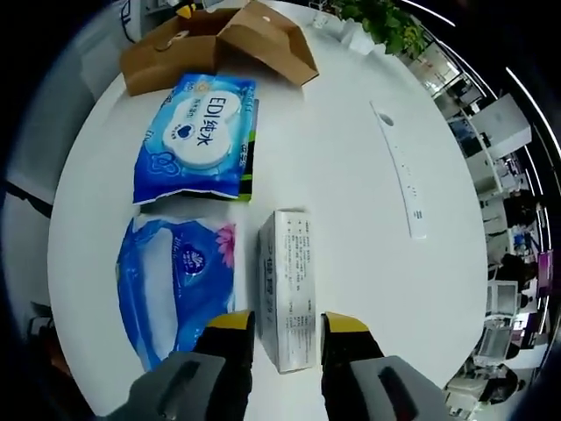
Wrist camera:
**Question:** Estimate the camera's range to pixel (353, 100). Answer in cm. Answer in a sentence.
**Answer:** From the viewpoint of this photo, pixel (353, 100) is 28.7 cm away.

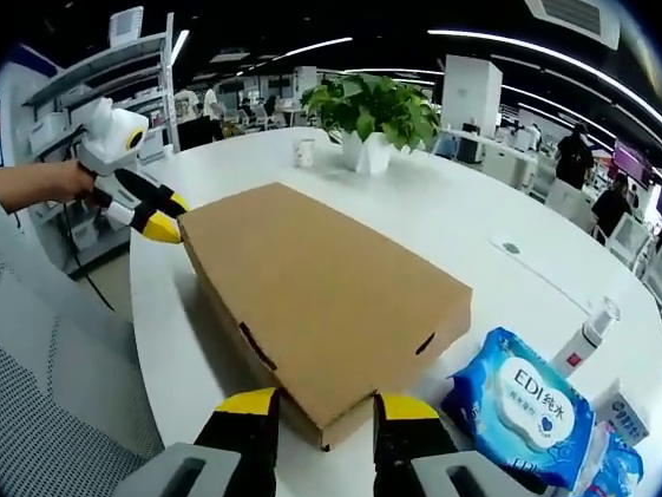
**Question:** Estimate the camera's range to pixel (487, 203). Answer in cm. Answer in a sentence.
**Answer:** From the viewpoint of this photo, pixel (487, 203) is 60.0 cm away.

